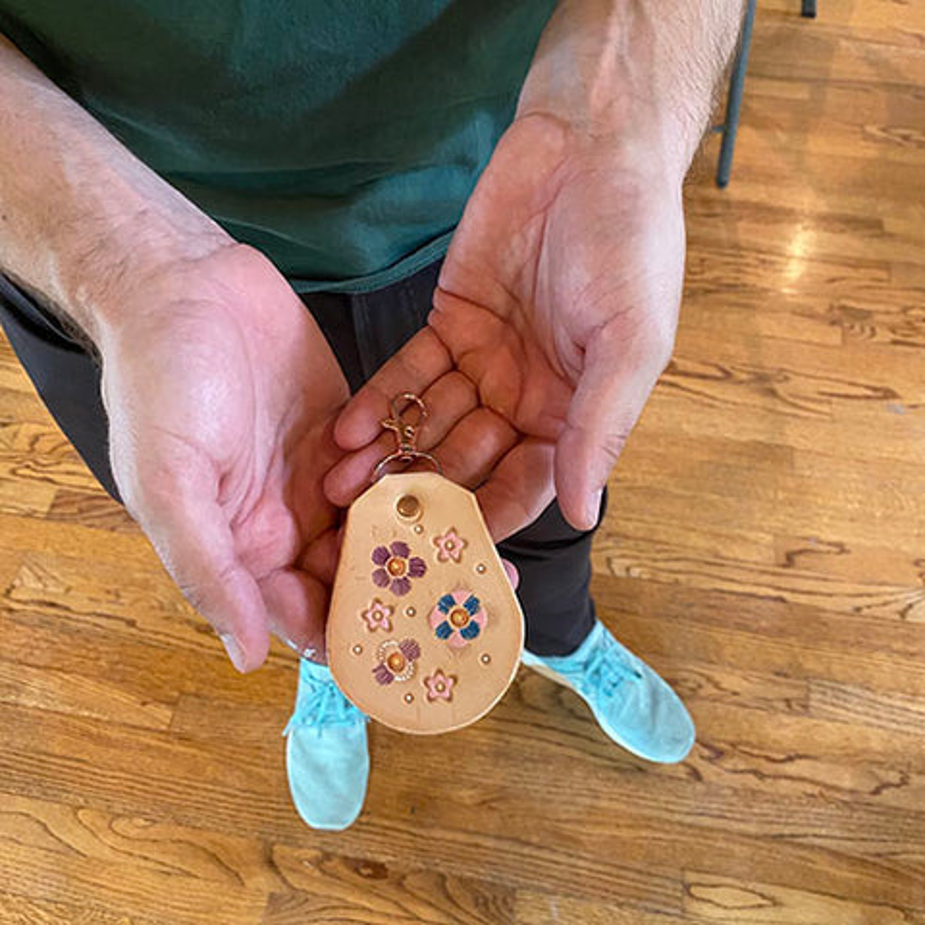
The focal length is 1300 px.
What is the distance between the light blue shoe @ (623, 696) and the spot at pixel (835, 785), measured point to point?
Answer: 0.246 m
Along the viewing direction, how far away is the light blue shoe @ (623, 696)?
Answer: 1.410 m
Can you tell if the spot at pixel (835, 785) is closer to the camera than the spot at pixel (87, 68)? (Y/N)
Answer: N
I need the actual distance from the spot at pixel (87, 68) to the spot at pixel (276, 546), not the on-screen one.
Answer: 0.356 m
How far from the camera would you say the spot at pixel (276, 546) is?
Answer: 0.942 m
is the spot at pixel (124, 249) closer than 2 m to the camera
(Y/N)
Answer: Y
